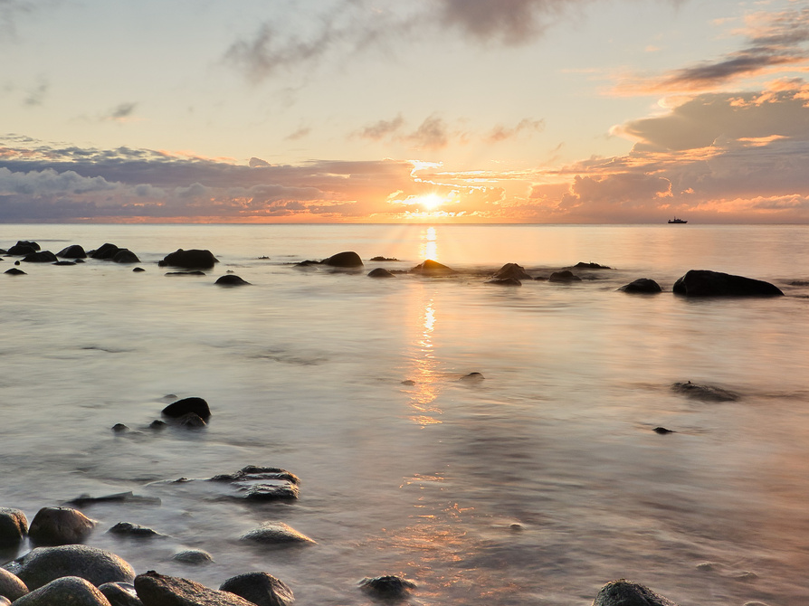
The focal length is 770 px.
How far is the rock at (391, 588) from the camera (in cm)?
476.2
